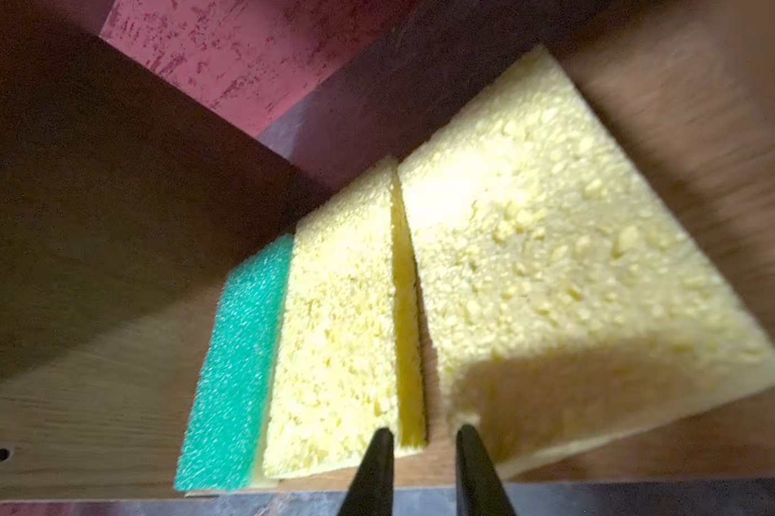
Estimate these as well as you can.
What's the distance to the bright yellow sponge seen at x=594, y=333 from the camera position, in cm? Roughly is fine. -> Estimated at 9 centimeters.
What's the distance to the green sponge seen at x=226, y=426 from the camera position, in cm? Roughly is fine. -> Estimated at 18 centimeters.
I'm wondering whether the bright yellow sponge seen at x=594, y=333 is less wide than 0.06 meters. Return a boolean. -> false
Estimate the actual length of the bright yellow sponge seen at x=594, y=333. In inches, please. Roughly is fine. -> 5 inches.
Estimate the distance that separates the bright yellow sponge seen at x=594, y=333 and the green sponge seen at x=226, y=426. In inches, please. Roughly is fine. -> roughly 7 inches
